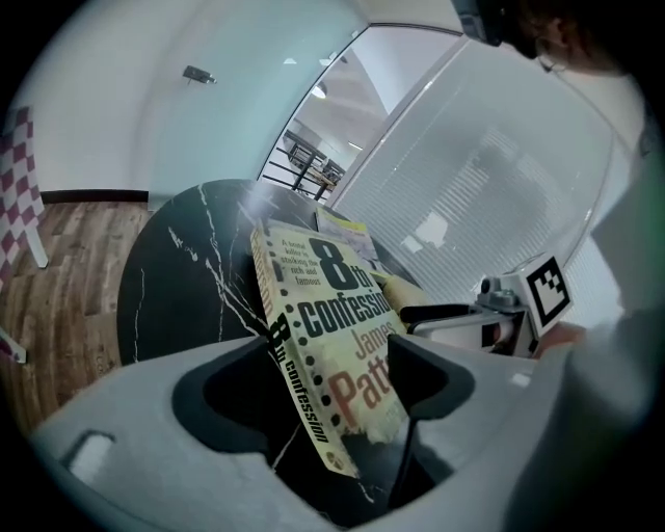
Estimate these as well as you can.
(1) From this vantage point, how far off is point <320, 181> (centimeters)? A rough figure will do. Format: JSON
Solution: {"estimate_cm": 170}
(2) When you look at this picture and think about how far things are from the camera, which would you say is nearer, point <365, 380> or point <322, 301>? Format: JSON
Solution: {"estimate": "point <365, 380>"}
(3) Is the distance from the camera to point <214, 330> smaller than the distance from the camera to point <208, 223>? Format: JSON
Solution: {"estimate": true}
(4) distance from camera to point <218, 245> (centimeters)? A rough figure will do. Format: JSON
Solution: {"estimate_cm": 17}
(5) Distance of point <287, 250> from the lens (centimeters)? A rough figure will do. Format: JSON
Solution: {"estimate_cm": 17}
